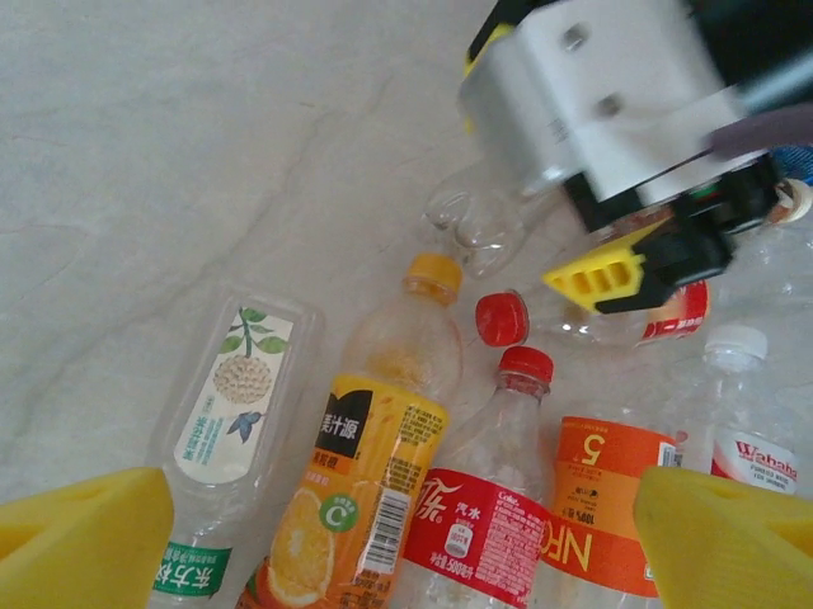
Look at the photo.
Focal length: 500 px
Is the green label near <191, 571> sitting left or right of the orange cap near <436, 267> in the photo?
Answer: left
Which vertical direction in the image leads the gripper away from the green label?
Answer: up
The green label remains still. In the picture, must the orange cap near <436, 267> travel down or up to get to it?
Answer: down
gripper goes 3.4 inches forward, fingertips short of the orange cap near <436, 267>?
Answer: yep
